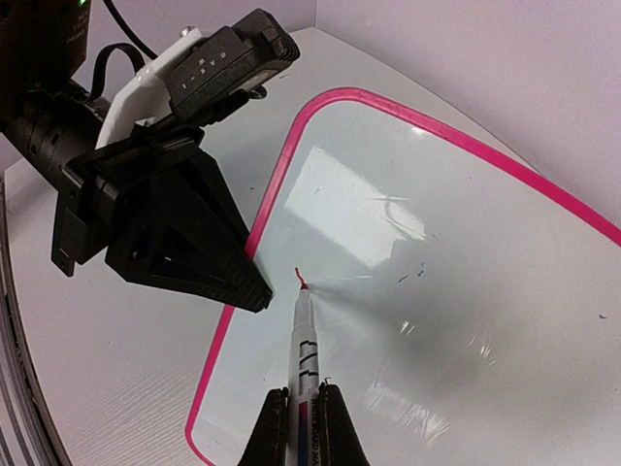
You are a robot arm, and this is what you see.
> how about the surface at column 390, row 198, is it farther than 9 centimeters from the camera
(yes/no)
Yes
> The white marker at column 304, row 340 and the short red stroke at column 298, row 274: which one is nearer to the camera? Use a full sentence.
Depth-wise, of the white marker at column 304, row 340 and the short red stroke at column 298, row 274, the nearer is the white marker.
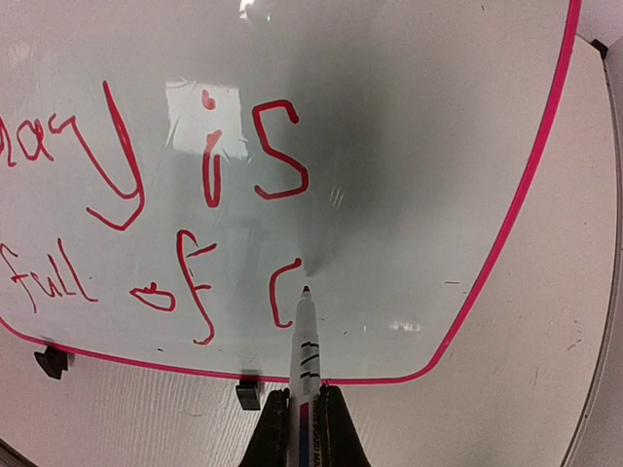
> how about the white marker at column 304, row 355, is it farther than 20 centimeters from the camera
(yes/no)
No
> The surface at column 582, row 215 and the surface at column 67, row 220: which one is nearer to the camera? Use a full sentence.
Depth-wise, of the surface at column 582, row 215 and the surface at column 67, row 220, the nearer is the surface at column 67, row 220.
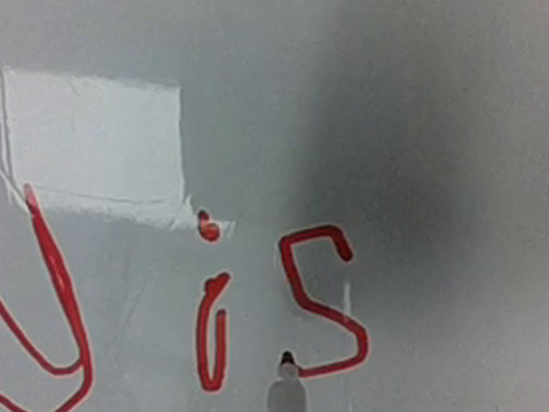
> how about the surface at column 364, row 163, is it farther than 30 centimeters from the camera
(yes/no)
No
